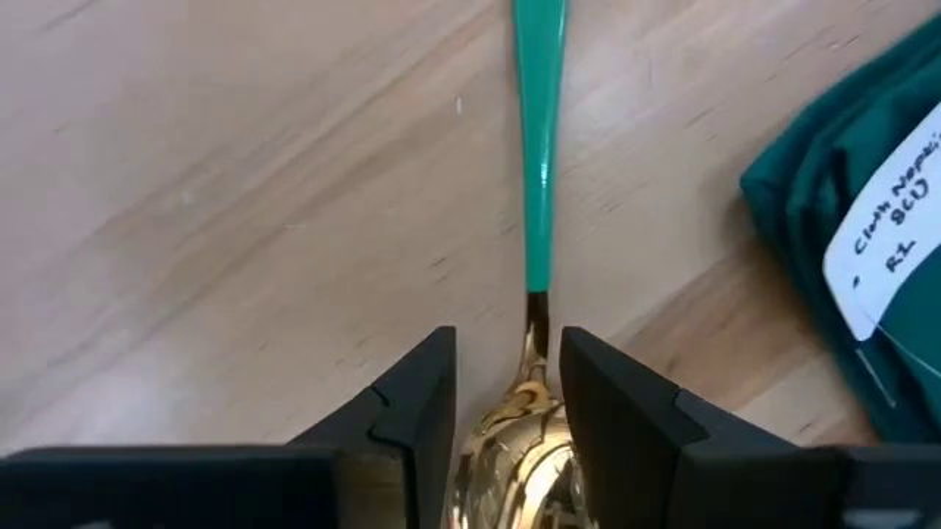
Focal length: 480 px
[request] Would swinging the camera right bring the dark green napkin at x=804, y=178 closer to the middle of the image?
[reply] Yes.
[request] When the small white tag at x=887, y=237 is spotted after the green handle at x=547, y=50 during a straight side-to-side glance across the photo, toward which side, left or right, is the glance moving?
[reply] Right.
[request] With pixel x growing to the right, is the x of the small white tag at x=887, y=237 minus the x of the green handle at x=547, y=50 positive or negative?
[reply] Positive.
